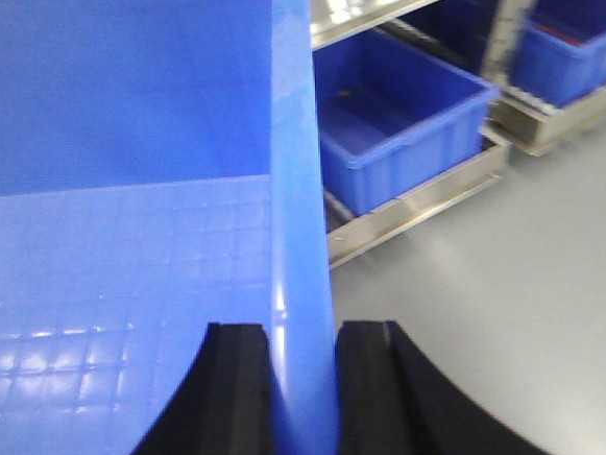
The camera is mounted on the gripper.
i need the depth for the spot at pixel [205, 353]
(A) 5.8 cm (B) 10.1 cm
B
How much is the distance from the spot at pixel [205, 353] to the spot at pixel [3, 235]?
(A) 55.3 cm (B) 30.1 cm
B
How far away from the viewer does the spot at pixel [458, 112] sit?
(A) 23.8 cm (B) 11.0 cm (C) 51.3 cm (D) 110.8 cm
D
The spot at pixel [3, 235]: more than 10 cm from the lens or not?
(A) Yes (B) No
A
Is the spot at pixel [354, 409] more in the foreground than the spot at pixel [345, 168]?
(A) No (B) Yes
B
